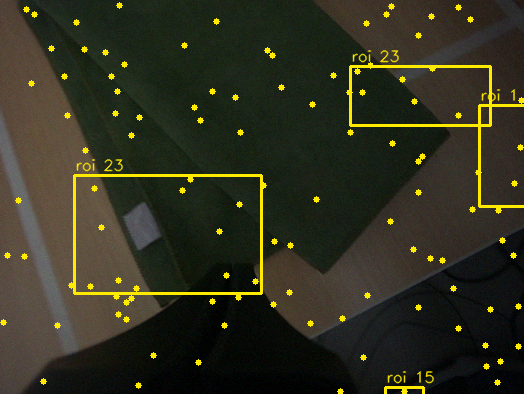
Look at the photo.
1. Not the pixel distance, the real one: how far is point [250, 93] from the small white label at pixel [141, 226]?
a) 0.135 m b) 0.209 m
a
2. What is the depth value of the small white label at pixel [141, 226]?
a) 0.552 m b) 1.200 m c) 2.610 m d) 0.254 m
d
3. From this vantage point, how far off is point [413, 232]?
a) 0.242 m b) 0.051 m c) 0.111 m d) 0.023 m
a
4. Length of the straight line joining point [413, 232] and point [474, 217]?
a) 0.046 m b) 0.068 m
a
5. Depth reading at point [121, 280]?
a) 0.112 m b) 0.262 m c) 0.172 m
b
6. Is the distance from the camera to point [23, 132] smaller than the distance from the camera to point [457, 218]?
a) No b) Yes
a
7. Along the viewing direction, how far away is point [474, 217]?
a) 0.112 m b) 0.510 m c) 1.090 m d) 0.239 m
d
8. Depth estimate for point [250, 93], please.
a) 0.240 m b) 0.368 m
a
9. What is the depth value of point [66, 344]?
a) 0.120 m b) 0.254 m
b
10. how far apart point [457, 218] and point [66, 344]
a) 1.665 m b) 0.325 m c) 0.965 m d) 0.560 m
b
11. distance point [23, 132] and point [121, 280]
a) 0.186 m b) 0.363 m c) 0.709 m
a
